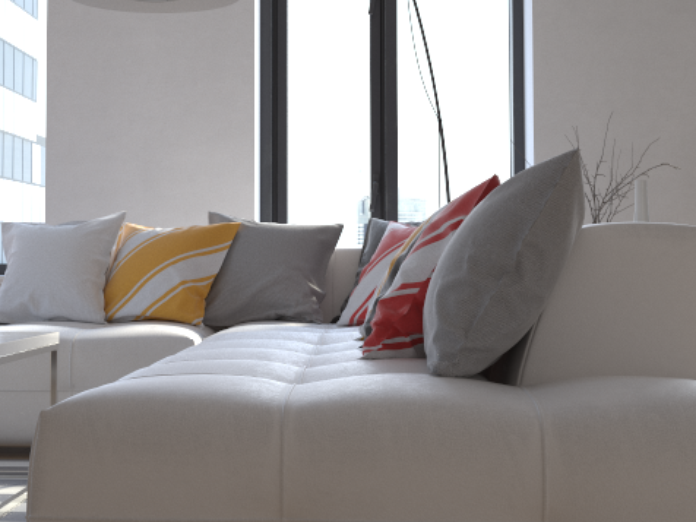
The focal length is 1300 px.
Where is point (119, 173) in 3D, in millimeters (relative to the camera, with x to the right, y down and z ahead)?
(-1086, -416, 6085)

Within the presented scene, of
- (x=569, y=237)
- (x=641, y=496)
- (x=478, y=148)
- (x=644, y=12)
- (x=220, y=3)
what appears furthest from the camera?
(x=478, y=148)

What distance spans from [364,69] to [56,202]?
1.69 metres

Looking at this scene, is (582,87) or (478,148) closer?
(582,87)

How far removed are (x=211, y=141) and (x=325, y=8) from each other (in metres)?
1.01

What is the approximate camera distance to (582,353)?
2.58m

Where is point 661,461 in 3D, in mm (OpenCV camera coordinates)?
(484, 309, 2063)

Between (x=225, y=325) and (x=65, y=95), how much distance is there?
71.5 inches

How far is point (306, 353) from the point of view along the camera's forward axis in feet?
11.3

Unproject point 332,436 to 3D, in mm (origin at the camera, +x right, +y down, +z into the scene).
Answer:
(-26, 279, 2085)

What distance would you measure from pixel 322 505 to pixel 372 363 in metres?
0.69

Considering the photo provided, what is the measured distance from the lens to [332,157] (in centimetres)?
654

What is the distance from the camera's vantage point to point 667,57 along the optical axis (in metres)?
6.05

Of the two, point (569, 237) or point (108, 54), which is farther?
point (108, 54)

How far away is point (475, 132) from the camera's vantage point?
6531 millimetres

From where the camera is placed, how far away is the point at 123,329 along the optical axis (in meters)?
4.35

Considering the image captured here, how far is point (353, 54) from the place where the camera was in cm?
654

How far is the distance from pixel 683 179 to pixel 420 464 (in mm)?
4282

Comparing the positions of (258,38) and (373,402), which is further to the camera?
(258,38)

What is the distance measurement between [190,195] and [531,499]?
4.19 metres

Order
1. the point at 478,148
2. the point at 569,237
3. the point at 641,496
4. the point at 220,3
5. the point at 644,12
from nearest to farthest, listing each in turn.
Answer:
the point at 641,496 → the point at 569,237 → the point at 220,3 → the point at 644,12 → the point at 478,148

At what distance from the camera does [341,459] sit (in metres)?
2.08

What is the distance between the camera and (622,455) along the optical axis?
207 cm
